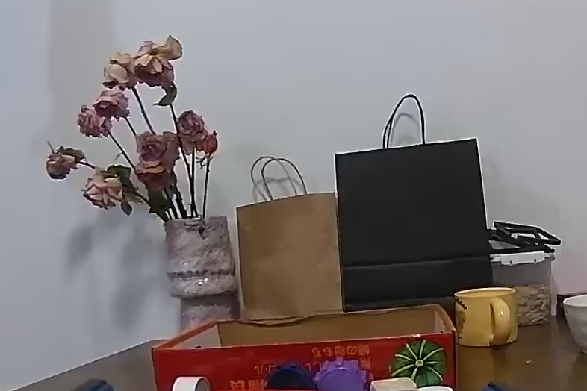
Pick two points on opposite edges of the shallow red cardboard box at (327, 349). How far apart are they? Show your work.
Physical span ≈ 32.1 cm
Opposite edges: (152, 358), (454, 344)
Apparent span = √((454 - 152)² + (358 - 344)²) = 302 px
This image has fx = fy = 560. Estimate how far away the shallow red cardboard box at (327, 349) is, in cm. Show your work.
Depth = focal length × physical span / apparent span = 560 × 32.1 / 302 = 59.5 cm
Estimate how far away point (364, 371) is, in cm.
54.7
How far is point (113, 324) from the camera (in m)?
1.205
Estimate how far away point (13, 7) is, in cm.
126.4
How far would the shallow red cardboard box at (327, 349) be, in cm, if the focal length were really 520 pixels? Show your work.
Depth = focal length × physical span / apparent span = 520 × 32.1 / 302 = 55.3 cm
